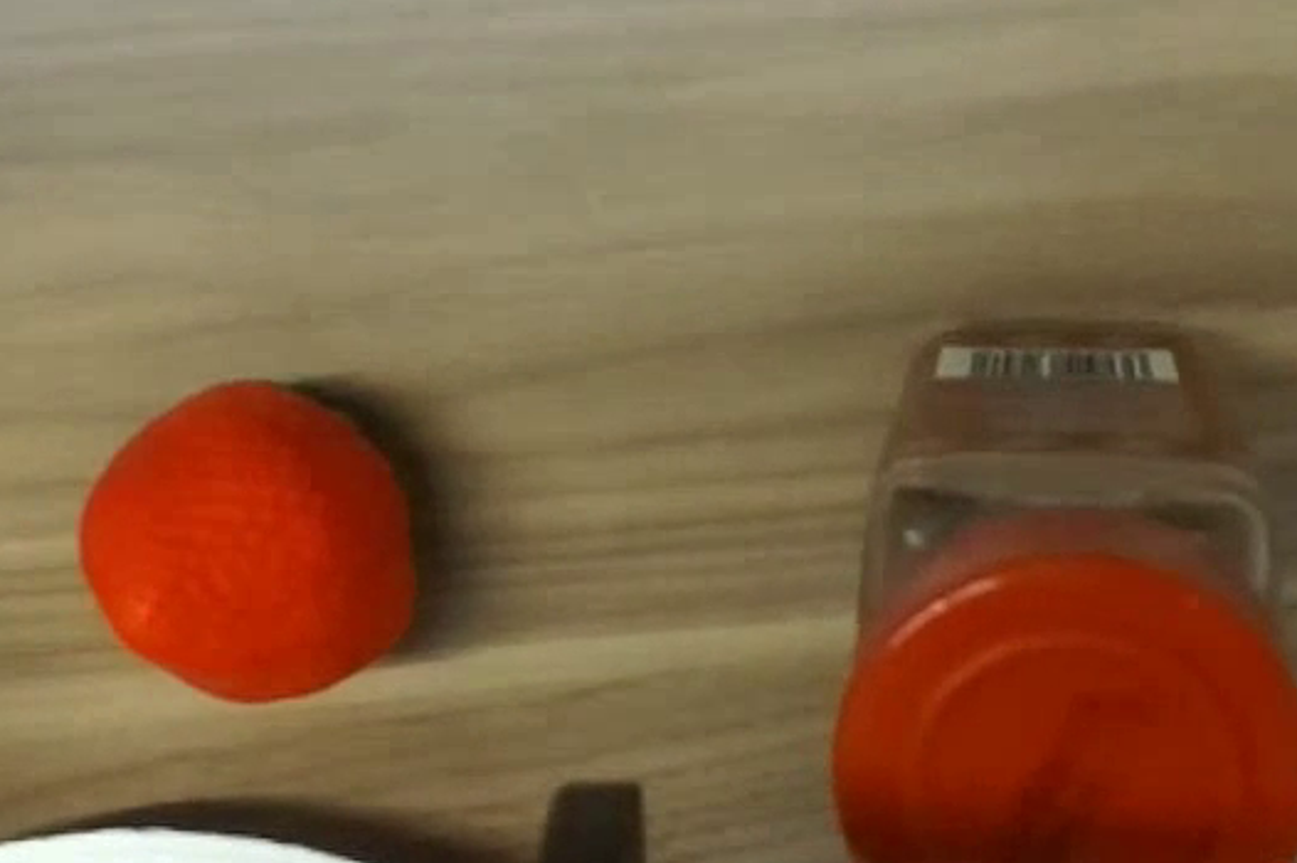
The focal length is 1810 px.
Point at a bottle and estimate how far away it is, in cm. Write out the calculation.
Location: (1073, 728)
Edge pixels: (856, 654), (1280, 654)
Size in pixels = 1280 - 856 = 424 px
Real size ~ 3.7 cm
Distance = focal length * real size / size in pixels = 1810 * 3.7 / 424 = 15.8 cm
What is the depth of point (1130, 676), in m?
0.158
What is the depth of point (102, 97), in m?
0.263
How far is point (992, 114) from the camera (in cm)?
24.6
